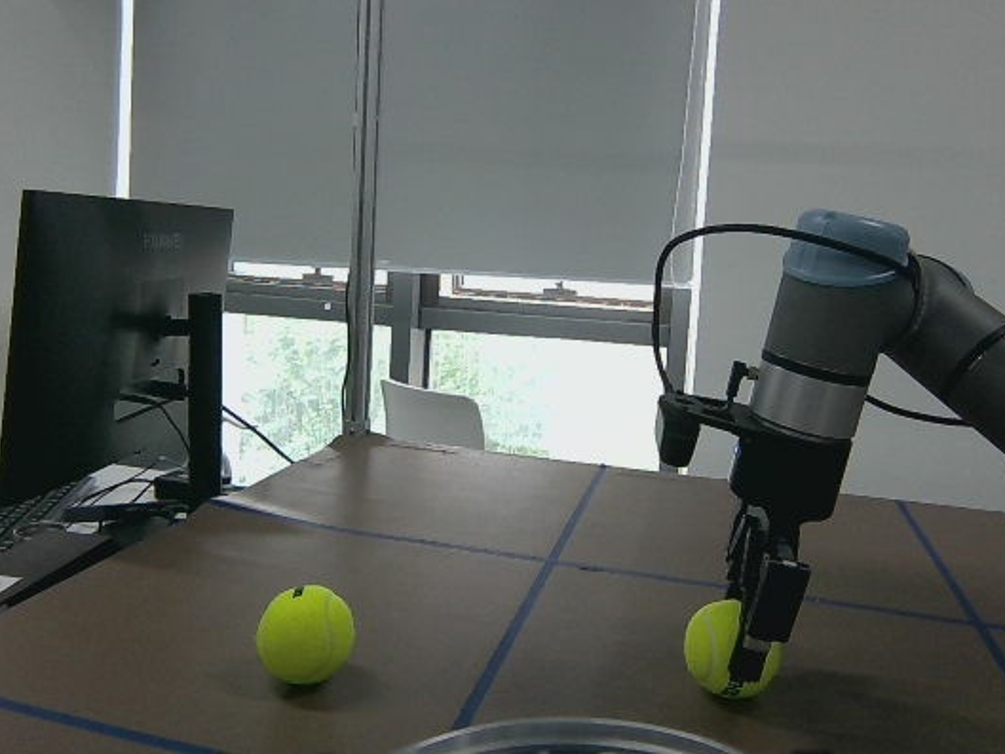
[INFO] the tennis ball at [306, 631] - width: 6.8 centimetres
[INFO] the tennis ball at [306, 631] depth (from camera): 61.6 centimetres
